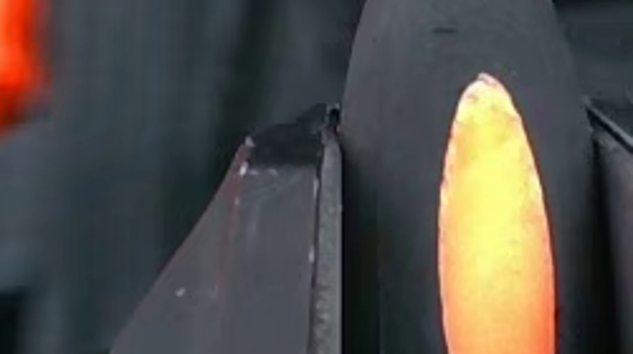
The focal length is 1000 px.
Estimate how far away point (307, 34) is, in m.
0.147
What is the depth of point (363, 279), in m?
0.076
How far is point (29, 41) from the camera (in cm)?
14.8
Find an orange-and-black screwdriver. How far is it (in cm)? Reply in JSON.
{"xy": [482, 233], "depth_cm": 7.5}
